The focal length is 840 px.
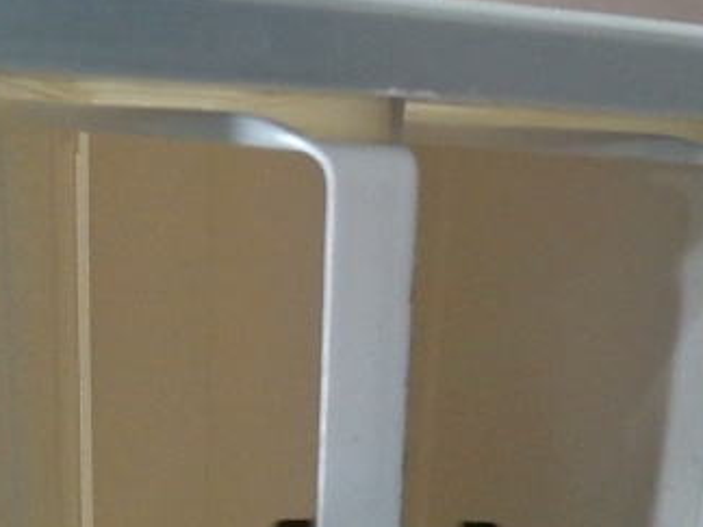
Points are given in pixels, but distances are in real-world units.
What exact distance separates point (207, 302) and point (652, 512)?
12.2 cm

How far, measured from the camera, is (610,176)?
164 mm

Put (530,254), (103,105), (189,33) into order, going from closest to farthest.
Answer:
(189,33) → (103,105) → (530,254)

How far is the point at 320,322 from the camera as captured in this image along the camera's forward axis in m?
0.224

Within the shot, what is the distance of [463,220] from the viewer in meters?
0.225

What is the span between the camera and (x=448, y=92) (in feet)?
0.347

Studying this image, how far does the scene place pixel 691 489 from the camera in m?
0.138

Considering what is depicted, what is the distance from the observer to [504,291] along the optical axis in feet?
0.698

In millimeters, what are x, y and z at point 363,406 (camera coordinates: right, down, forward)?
(2, 20, 115)

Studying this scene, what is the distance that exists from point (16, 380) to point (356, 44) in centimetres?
9.8

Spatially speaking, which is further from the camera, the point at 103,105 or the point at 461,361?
the point at 461,361

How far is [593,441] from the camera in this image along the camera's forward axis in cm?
17.6

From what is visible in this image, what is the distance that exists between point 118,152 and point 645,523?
14.3cm

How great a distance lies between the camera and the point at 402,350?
11.4cm

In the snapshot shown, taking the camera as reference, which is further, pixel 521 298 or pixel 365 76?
pixel 521 298

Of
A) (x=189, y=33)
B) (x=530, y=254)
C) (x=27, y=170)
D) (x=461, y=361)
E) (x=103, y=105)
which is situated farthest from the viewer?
(x=461, y=361)

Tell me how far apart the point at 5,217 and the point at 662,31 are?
4.38 inches

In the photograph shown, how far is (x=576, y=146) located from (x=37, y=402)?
11.9 cm

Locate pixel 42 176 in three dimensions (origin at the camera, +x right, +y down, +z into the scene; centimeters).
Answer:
(-6.0, -1.7, 17.2)

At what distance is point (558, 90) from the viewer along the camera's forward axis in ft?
0.356

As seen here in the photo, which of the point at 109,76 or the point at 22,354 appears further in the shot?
the point at 22,354

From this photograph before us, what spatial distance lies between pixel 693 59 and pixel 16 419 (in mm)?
132

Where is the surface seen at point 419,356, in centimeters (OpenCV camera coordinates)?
(2.0, 2.7, 24.5)
